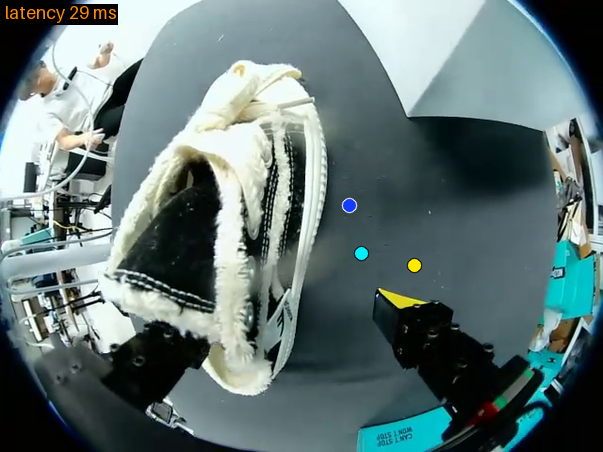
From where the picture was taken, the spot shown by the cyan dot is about 145 mm away.
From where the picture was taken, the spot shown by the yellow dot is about 139 mm away.
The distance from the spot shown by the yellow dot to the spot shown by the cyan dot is 48 mm.
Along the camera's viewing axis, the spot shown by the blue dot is 145 mm out.
